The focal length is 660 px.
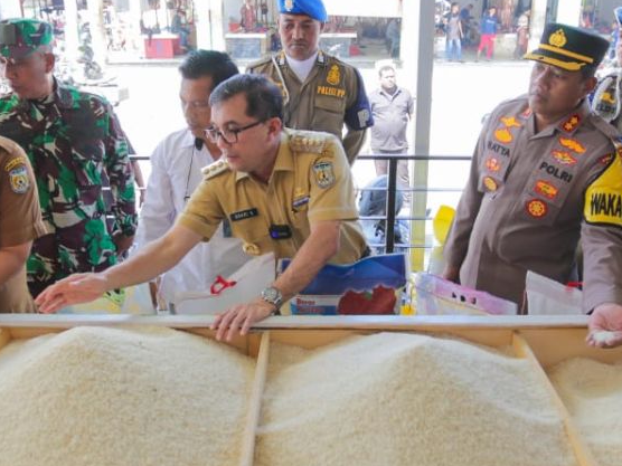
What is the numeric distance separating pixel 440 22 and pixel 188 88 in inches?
367

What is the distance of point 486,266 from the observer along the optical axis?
2081 millimetres

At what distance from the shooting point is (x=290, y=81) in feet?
9.33

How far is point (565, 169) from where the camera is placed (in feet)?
6.14

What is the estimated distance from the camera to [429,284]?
6.12 feet

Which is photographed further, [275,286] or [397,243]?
[397,243]

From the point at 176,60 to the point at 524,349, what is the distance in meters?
9.56

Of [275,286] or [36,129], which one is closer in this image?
[275,286]

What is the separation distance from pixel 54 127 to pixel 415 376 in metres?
1.73

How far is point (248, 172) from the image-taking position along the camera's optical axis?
1.83 m

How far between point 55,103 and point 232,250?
85 cm

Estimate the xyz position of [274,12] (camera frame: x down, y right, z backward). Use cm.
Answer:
(-287, -47, -877)

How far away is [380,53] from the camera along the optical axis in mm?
9861

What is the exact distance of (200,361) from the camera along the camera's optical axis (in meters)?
1.38

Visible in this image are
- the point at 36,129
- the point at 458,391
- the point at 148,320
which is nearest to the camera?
the point at 458,391

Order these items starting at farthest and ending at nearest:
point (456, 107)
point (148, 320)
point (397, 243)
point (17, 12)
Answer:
point (17, 12) > point (456, 107) > point (397, 243) > point (148, 320)

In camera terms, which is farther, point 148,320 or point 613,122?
point 613,122

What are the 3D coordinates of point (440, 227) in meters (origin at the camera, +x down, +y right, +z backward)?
(-0.02, 0.49, -2.50)

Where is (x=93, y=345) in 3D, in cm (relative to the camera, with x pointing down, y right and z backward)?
(22, -42, -127)

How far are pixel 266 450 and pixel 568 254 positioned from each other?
1243 millimetres

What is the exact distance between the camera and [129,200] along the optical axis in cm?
266

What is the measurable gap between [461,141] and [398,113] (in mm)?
2602

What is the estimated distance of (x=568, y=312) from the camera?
1.70 m
